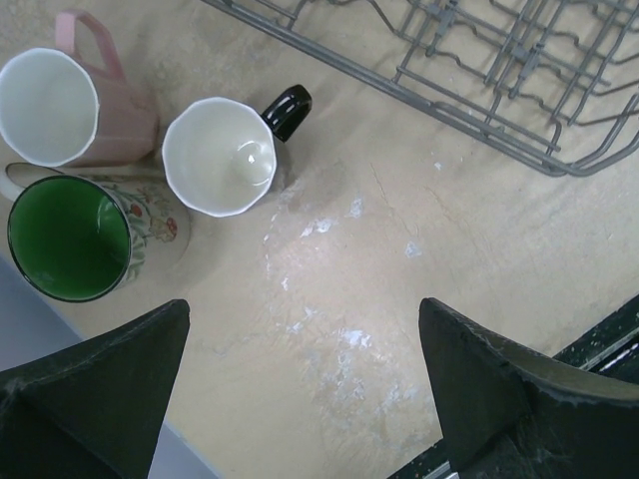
If grasping right here misses the pink mug @ (70, 112), was the gripper too far to the left or right in the camera view?
right

Suppose a robot must pull the green-lined mug @ (87, 234), not push it, so it lines up with the image centre. Which side of the green-lined mug @ (87, 234) should the gripper hold, left or right?
right

